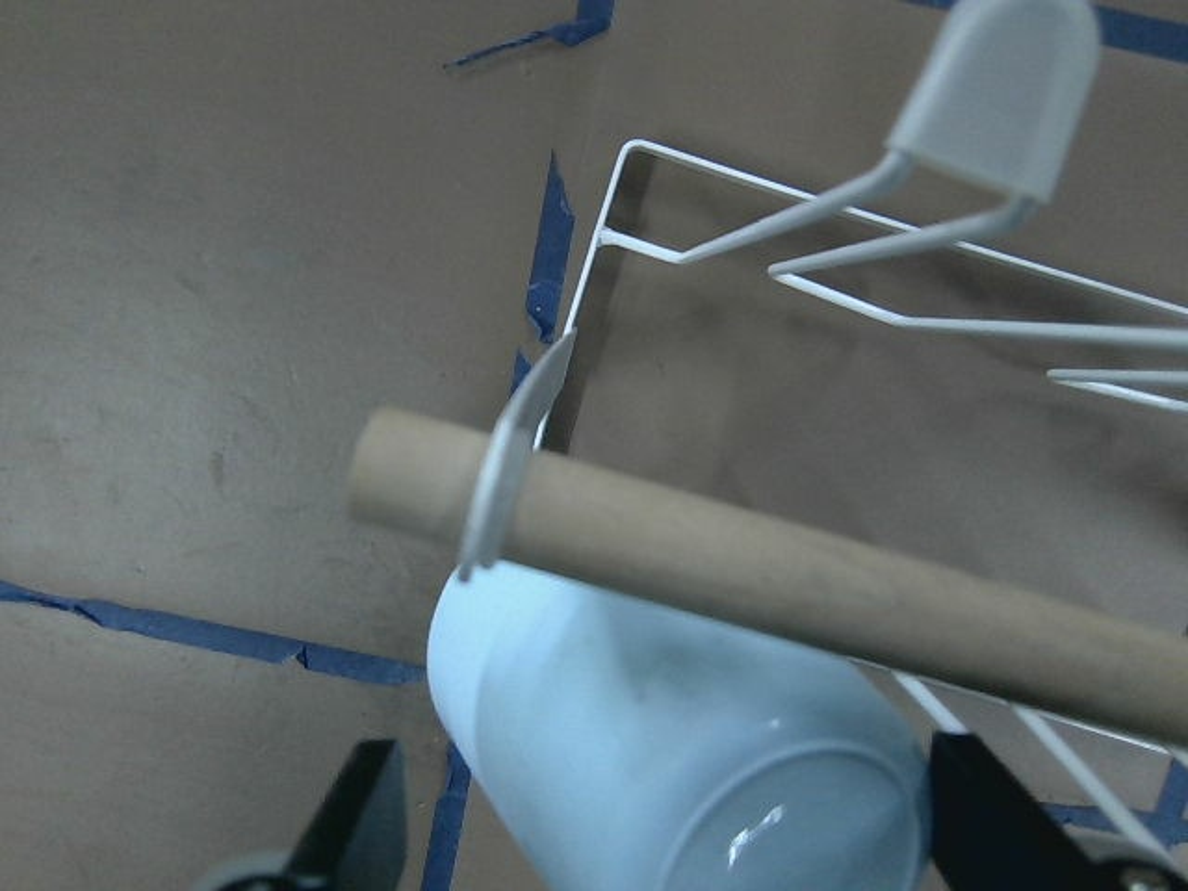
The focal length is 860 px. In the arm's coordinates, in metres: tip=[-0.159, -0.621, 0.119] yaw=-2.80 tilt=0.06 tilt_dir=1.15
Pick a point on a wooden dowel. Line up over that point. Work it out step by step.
Wooden dowel: at (633, 537)
Spot straight below the gripper: (650, 578)
Error right in the image ≈ -0.005 m
Error up in the image ≈ 0.059 m
Image right, in the arm's axes = (cos(yaw), sin(yaw)) = (cos(-2.80), sin(-2.80)) = (-0.942, -0.335)
Image up, in the arm's axes = (-sin(yaw), cos(yaw)) = (0.335, -0.942)
Move = error right × image right + error up × image up = -0.005 × (-0.942, -0.335) + 0.059 × (0.335, -0.942) = (0.024, -0.054) m
Goal = tip + move = (-0.159, -0.621) + (0.024, -0.054) = (-0.135, -0.675) m
Length of the move = √(0.024² + (-0.054)²) = 0.059 m
Lined up before moving (within 0.02 m)? 0.059 ≥ 0.02, so no
